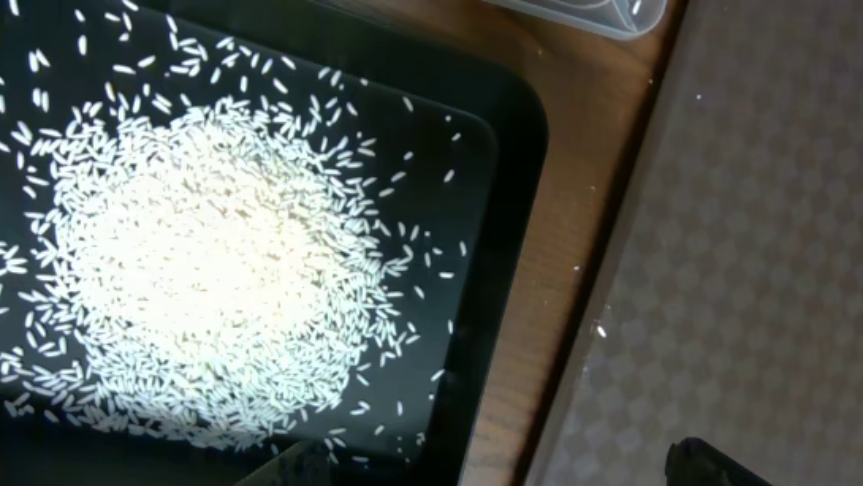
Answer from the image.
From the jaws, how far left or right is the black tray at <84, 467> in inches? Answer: 6.2 inches left
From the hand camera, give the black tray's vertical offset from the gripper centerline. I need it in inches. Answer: 3.0 inches down
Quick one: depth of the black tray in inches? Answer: approximately 7.7 inches
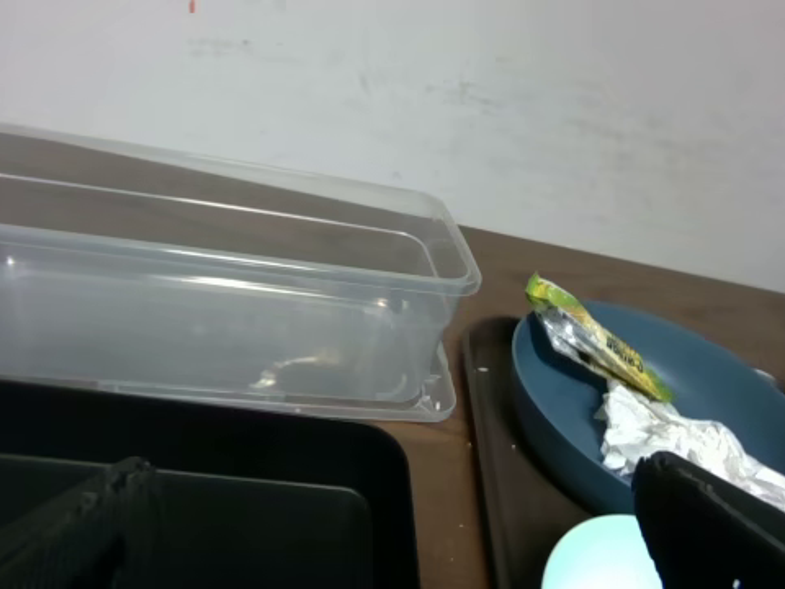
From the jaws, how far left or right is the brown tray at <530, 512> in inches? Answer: 3.0 inches right
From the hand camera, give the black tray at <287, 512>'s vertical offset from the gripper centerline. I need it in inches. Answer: 5.6 inches down
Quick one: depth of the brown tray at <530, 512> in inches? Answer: approximately 11.7 inches
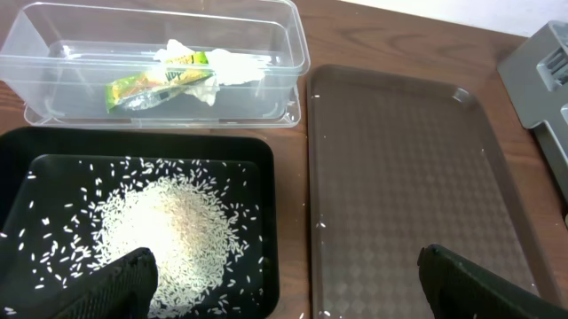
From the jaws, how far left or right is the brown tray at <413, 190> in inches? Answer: 6.7 inches right
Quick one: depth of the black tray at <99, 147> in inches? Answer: approximately 12.4 inches
